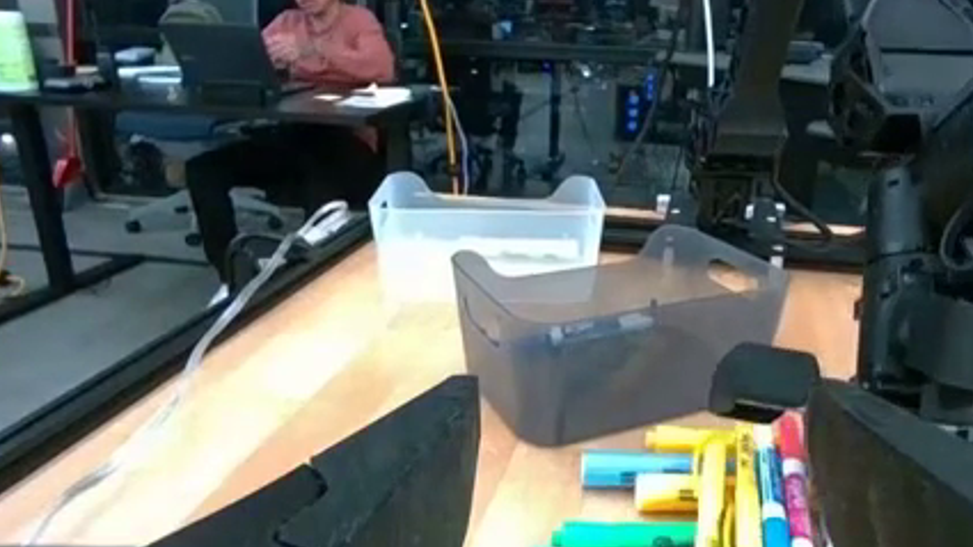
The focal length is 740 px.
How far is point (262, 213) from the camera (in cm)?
327.0
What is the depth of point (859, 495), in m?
0.089
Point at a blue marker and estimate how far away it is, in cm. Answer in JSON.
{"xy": [770, 479], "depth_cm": 36.2}
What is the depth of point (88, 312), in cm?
260.6
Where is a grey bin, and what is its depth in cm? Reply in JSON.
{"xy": [594, 358], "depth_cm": 41.3}
